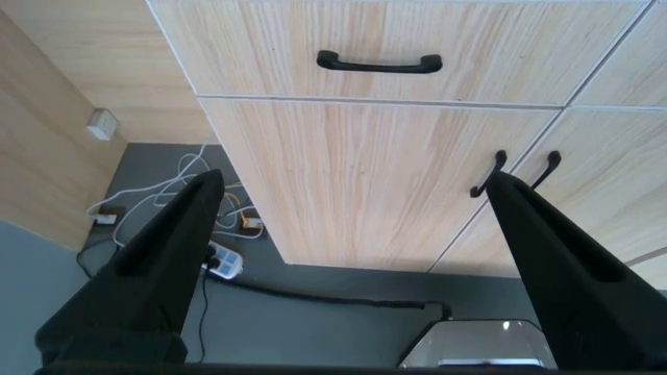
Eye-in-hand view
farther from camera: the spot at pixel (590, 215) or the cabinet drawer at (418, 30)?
spot at pixel (590, 215)
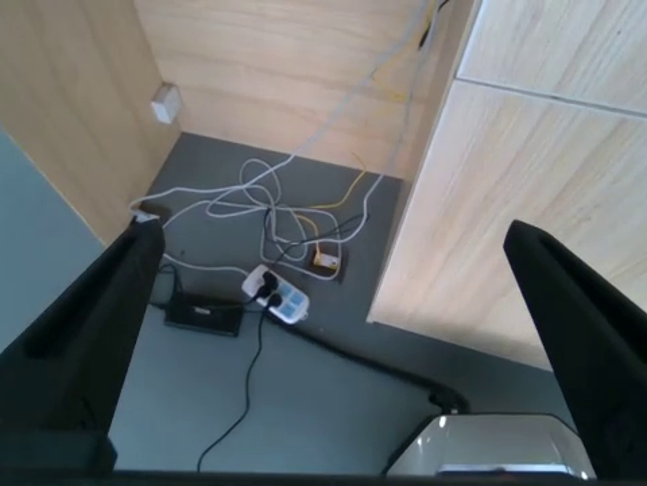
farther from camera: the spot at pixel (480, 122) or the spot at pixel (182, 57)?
spot at pixel (182, 57)
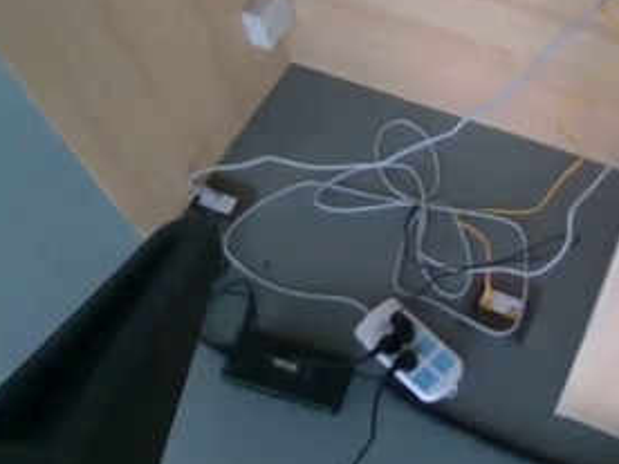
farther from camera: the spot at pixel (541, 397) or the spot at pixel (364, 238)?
spot at pixel (364, 238)
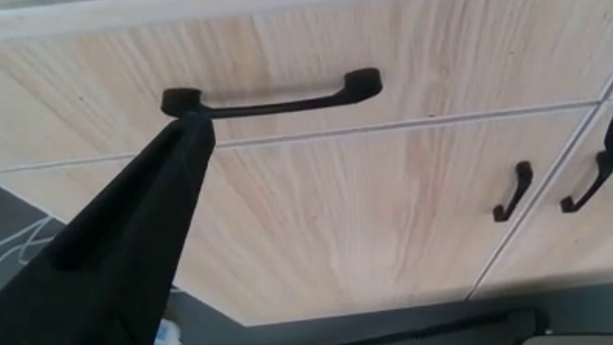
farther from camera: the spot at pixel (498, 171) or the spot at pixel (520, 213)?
spot at pixel (520, 213)
